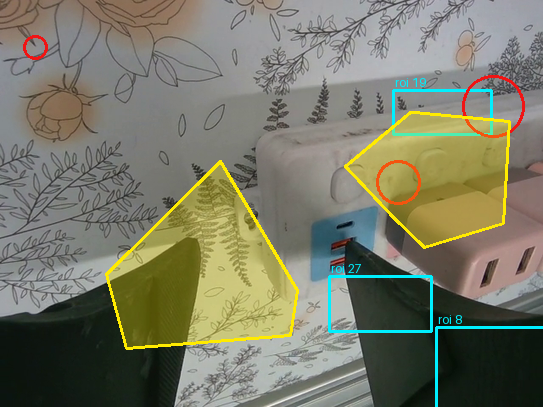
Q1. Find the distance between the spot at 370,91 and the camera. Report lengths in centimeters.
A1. Roughly 15.6 centimetres.

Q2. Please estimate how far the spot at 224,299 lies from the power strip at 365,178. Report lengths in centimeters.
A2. Roughly 10.1 centimetres.

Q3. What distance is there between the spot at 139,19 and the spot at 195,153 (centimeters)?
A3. Roughly 5.2 centimetres.

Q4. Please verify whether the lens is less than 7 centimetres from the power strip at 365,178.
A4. No.

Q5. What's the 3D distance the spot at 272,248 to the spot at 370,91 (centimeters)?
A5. Roughly 8.7 centimetres.

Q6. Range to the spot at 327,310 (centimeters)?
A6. Roughly 21.9 centimetres.

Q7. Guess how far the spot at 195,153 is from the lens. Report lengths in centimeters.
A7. Roughly 14.0 centimetres.

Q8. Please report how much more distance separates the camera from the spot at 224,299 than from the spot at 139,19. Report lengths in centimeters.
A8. Roughly 7.1 centimetres.

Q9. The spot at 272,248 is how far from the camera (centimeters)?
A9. Roughly 15.1 centimetres.

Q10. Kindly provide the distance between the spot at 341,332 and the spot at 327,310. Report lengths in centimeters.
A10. Roughly 3.0 centimetres.

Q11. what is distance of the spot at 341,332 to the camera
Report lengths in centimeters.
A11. Roughly 23.6 centimetres.

